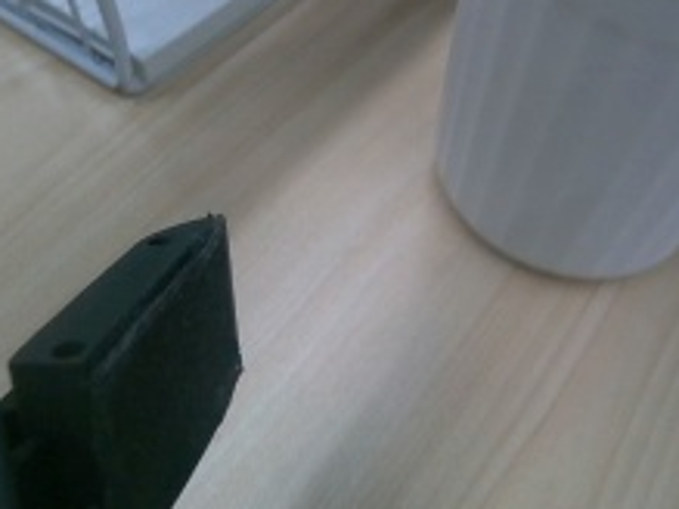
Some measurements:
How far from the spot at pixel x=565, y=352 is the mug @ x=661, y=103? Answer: Approximately 77 mm
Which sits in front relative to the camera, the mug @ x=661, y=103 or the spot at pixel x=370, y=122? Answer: The mug @ x=661, y=103
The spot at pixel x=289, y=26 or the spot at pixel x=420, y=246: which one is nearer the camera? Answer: The spot at pixel x=420, y=246
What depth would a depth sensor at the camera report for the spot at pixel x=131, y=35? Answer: Approximately 205 mm
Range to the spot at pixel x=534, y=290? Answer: Approximately 181 mm
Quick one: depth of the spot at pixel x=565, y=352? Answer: Approximately 172 mm
